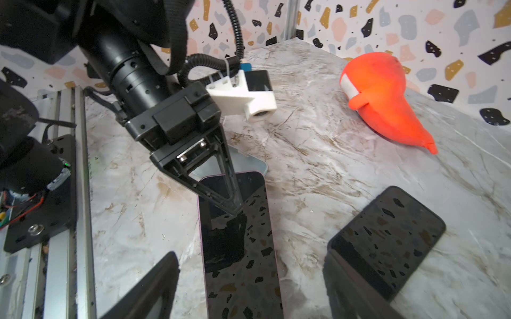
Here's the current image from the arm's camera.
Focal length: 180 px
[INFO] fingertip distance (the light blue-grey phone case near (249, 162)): 0.217m
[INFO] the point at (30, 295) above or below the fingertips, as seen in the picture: below
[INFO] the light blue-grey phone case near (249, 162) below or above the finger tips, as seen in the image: above
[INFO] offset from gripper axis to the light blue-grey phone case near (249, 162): left: 0.002m and down: 0.058m
